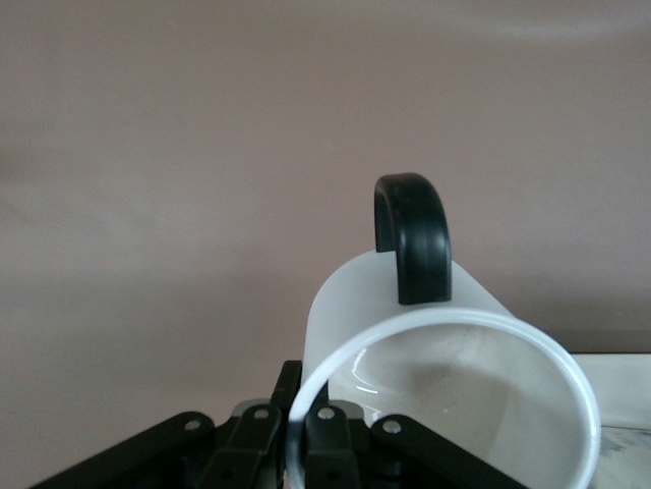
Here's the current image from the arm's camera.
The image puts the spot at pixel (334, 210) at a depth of 406 millimetres.
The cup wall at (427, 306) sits 115 millimetres from the camera.
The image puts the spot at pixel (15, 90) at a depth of 414 millimetres.
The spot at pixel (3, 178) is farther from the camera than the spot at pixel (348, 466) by 325 millimetres.
